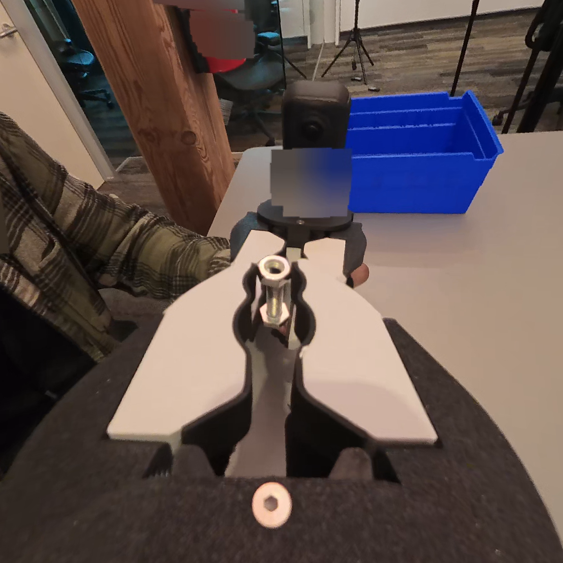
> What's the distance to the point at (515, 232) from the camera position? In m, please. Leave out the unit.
0.450
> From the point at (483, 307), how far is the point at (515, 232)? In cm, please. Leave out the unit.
15.3
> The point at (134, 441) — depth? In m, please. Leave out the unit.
0.060
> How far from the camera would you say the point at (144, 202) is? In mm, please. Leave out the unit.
2065
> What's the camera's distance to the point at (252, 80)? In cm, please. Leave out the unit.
215.8
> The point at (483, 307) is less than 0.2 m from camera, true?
nope
